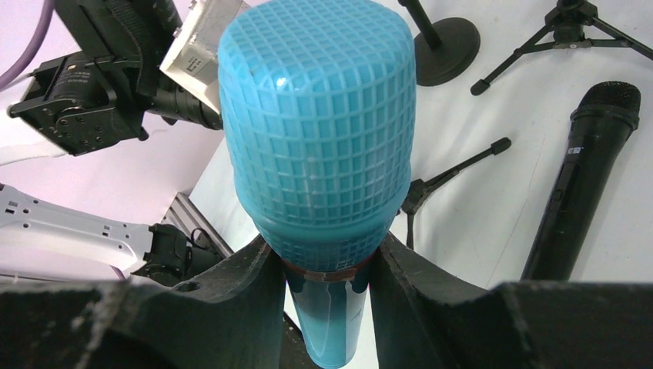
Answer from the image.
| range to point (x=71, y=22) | 0.22 m |
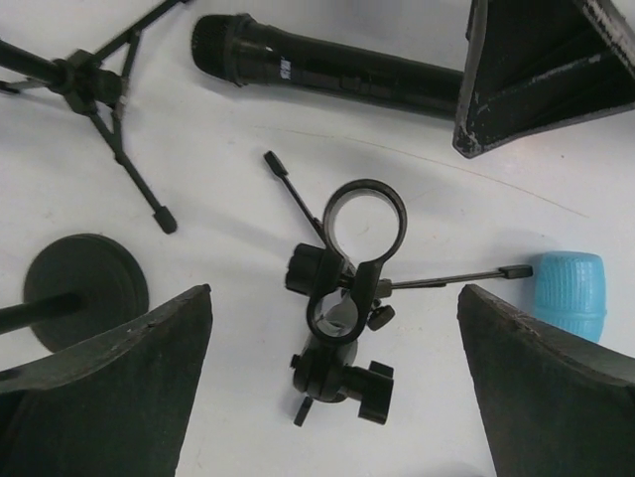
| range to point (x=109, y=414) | 0.08 m |
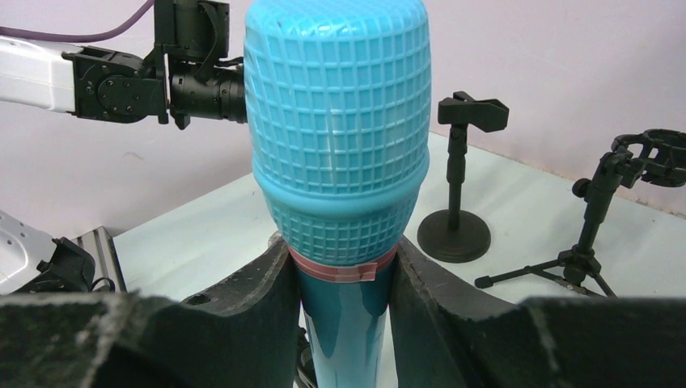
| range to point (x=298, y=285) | 0.11 m |
